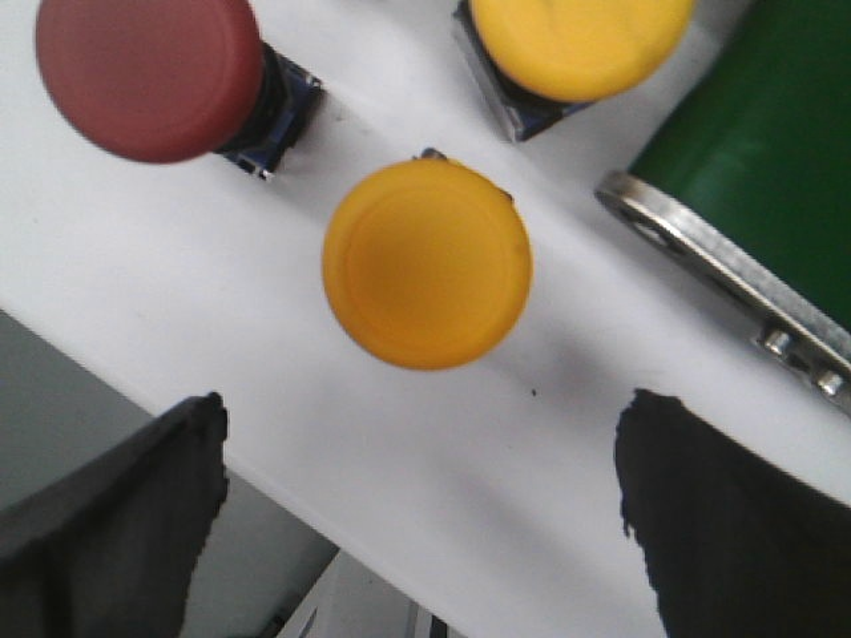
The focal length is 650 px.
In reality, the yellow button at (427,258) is 4 cm wide.
